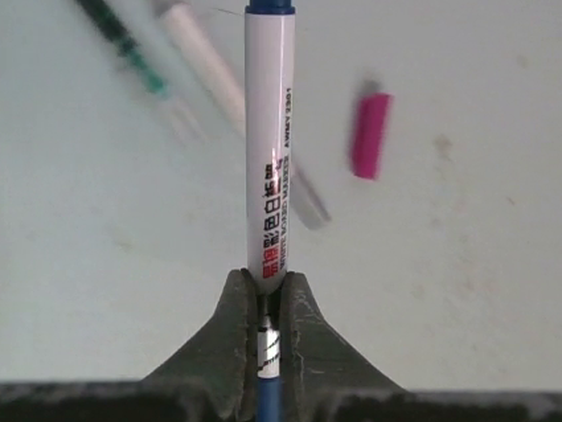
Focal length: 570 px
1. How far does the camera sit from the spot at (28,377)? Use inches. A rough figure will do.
Somewhere near 9in.
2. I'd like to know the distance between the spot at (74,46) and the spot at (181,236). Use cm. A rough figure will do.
About 9cm apart.
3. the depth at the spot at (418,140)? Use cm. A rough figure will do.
Approximately 29cm.
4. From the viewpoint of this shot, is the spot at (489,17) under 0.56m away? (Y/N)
Y
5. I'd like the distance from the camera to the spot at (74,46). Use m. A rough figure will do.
Estimated at 0.23m.
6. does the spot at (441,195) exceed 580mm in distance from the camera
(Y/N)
N
